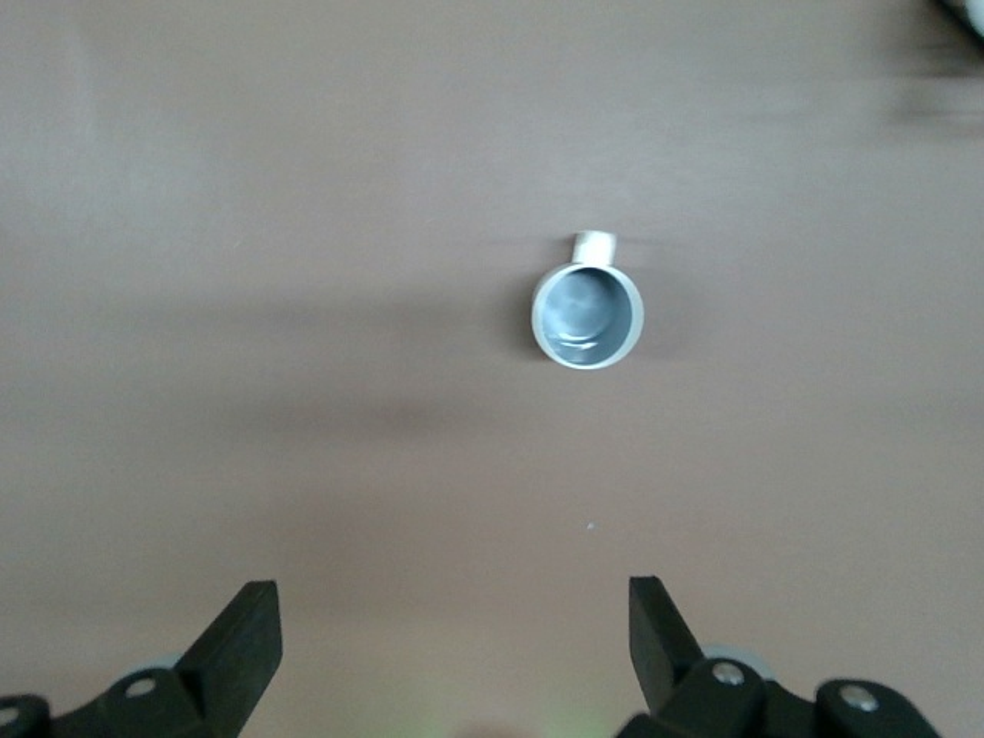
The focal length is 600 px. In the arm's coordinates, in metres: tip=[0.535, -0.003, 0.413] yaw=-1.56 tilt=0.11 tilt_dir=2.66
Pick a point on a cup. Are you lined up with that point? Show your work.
Cup: at (586, 303)
Going straight down, the gripper lands at: (503, 341)
Error right in the image ≈ 0.077 m
Error up in the image ≈ 0.037 m
Image right, in the arm's axes = (cos(yaw), sin(yaw)) = (cos(-1.56), sin(-1.56)) = (0.011, -1.000)
Image up, in the arm's axes = (-sin(yaw), cos(yaw)) = (1.000, 0.011)
Move = error right · image right + error up · image up = 0.077 · (0.011, -1.000) + 0.037 · (1.000, 0.011) = (0.038, -0.077) m
New position = tip + move = (0.535, -0.003) + (0.038, -0.077) = (0.573, -0.080) m
Distance to move = √(0.038² + (-0.077)²) = 0.086 m
Lined up (within 0.02 m)? 0.086 ≥ 0.02, so no
